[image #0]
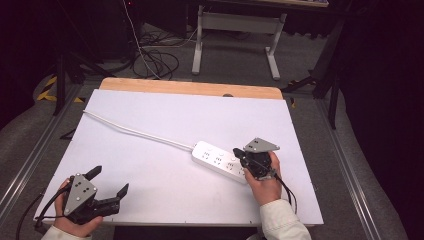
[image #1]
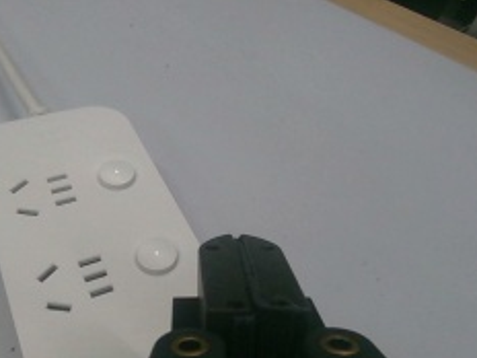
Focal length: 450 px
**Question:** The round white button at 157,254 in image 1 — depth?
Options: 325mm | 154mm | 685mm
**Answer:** 154mm

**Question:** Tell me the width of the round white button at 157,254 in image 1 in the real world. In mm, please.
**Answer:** 14mm

